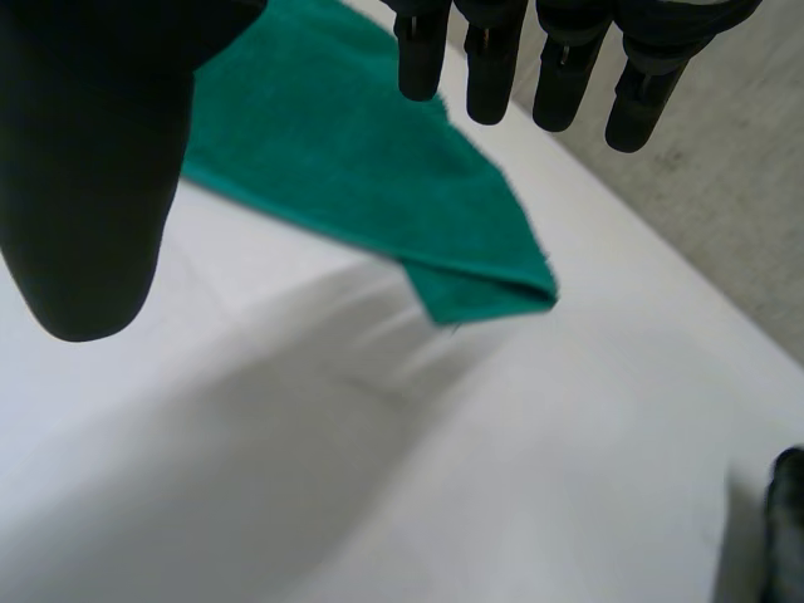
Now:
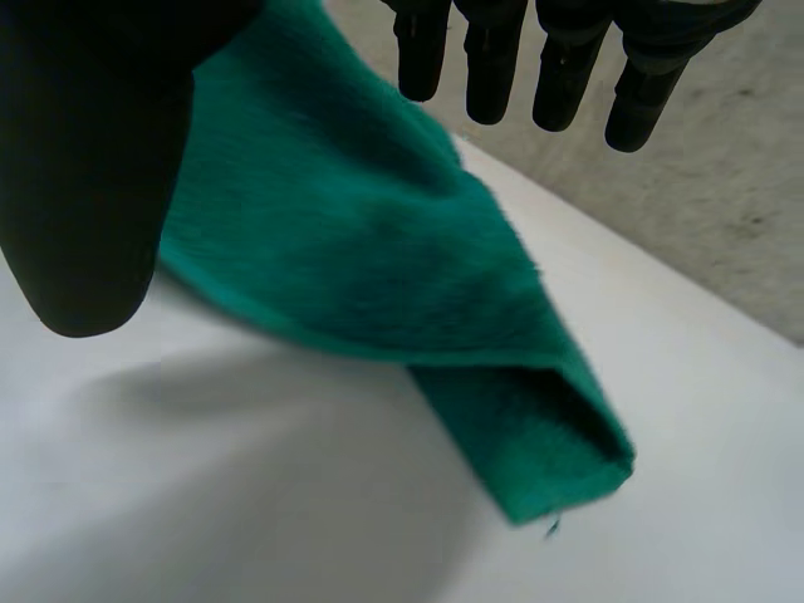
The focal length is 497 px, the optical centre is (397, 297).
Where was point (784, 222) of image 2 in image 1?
[697, 160]
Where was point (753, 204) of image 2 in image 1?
[678, 141]
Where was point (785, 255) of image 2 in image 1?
[693, 187]
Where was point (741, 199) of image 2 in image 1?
[670, 136]
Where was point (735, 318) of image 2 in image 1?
[642, 234]
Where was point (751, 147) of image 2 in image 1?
[686, 92]
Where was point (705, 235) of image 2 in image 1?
[637, 163]
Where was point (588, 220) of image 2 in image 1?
[548, 139]
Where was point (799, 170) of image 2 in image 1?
[717, 117]
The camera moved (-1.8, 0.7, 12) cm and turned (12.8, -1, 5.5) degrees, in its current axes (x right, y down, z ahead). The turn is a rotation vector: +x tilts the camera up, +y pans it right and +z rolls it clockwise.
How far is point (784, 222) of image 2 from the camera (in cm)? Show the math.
Same point in image 1: (697, 160)
Lens distortion: small
Without the rotation = (697, 160) rotated by (-12.8, 1, -5.5) degrees = (687, 246)
Disparity in x = 687 − 784 = -97 px
Pixels from centre = 687 − 397 = 290 px
Depth = (focal length × move right − pixels from centre × move ahead) ÷ disparity = (497 × (-1.8) − 290 × 12) ÷ (-97) = (-894.6 − 3480) ÷ (-97) = -4374.6 ÷ (-97) = 45.1 cm
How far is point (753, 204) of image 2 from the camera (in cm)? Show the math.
Same point in image 1: (678, 141)
Lens distortion: small
Without the rotation = (678, 141) rotated by (-12.8, 1, -5.5) degrees = (665, 231)
Disparity in x = 665 − 753 = -88 px
Pixels from centre = 665 − 397 = 268 px
Depth = (focal length × move right − pixels from centre × move ahead) ÷ disparity = (497 × (-1.8) − 268 × 12) ÷ (-88) = (-894.6 − 3216) ÷ (-88) = -4110.6 ÷ (-88) = 46.7 cm
